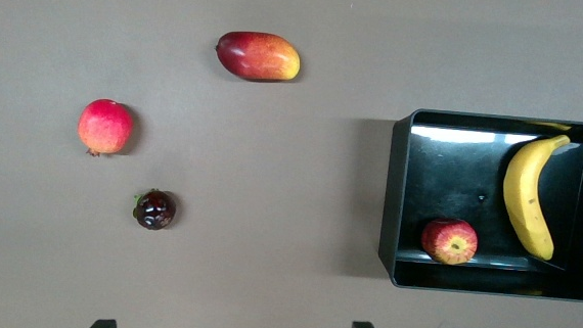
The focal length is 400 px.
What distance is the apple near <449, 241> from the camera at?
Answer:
57.1 cm
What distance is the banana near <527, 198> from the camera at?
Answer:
58.2 cm
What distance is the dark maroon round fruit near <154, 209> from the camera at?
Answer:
59.1 cm
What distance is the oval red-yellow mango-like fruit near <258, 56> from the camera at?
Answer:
55.2 cm
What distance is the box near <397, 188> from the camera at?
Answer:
55.6 cm
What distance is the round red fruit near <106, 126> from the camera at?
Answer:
55.8 cm
